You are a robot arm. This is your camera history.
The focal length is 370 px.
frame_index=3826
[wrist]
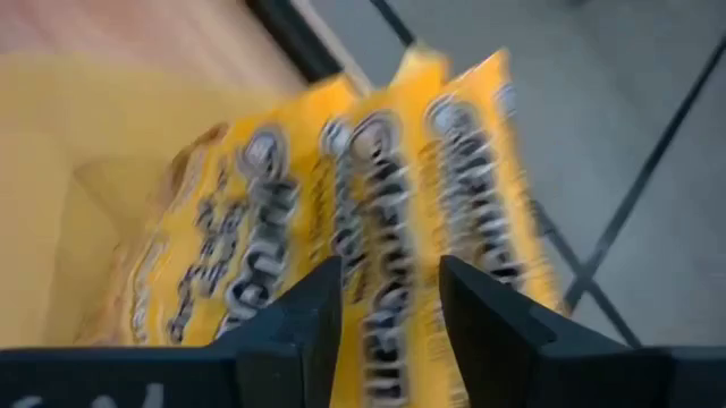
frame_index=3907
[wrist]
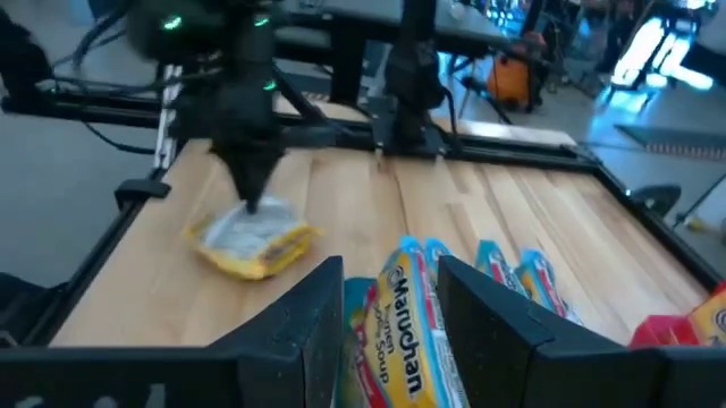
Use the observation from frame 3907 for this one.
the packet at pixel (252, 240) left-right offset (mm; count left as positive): 124
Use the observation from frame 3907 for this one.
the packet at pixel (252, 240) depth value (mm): 384
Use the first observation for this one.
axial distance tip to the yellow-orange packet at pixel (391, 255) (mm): 6
